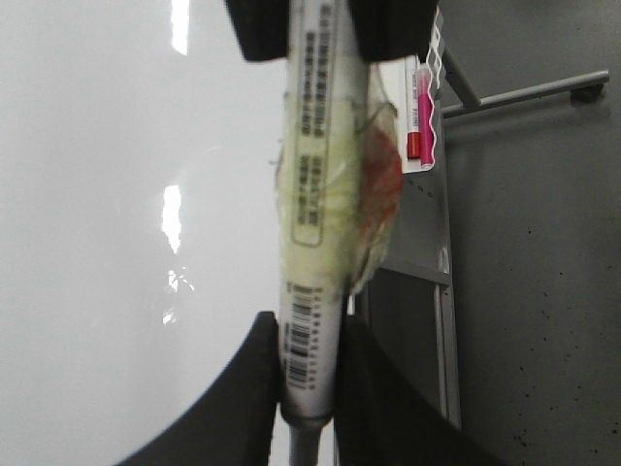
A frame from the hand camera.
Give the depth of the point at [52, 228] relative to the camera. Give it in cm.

35.5 centimeters, roughly.

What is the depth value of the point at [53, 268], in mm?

The depth is 350 millimeters.

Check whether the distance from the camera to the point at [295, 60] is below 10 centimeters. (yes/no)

Yes.

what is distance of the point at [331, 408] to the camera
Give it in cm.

The point at [331, 408] sits about 9.9 centimeters away.

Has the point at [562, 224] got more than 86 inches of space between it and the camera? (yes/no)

No.

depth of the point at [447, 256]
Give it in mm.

823 millimeters or so.

